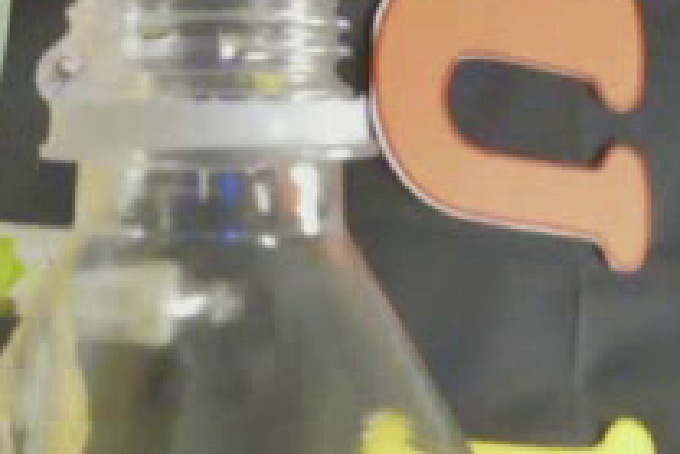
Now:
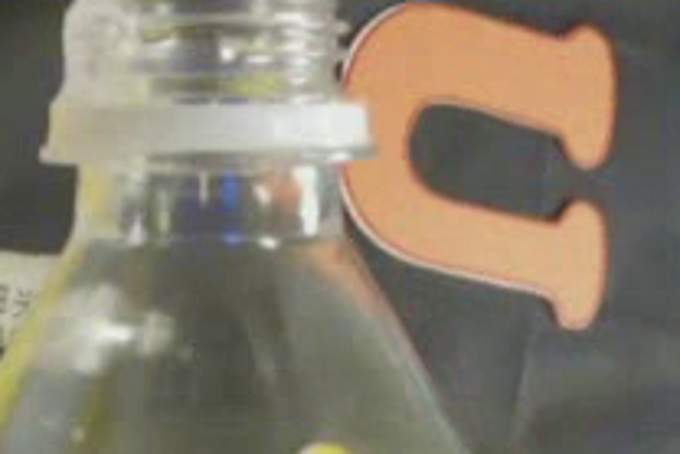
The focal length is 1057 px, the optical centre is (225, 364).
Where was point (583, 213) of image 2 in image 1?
[623, 157]
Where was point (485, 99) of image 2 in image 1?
[516, 51]
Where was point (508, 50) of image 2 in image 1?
[534, 1]
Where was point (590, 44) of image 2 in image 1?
out of view
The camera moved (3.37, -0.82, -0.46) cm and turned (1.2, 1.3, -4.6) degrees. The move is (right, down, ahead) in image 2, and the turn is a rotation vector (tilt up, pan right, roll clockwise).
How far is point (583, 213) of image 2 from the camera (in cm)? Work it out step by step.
Match in image 1: (623, 157)
Lens distortion: too large to triangulate
Depth by eye: about 93.1 cm
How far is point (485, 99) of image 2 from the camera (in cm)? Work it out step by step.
Match in image 1: (516, 51)
Lens distortion: too large to triangulate
Depth by eye: about 92.9 cm
